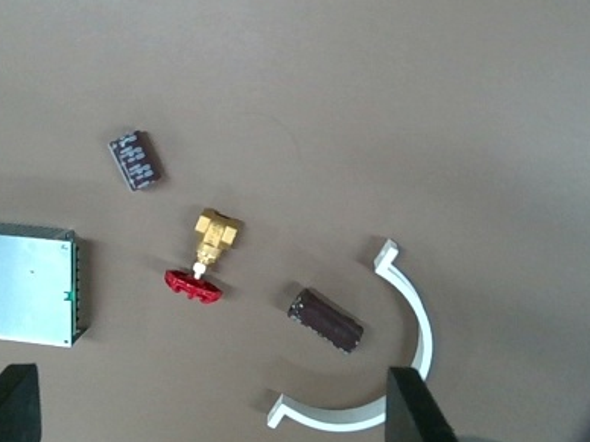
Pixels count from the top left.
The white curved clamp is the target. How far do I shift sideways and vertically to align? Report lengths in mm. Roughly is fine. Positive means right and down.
[111, 180]

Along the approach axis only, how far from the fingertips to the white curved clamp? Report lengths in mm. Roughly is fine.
339

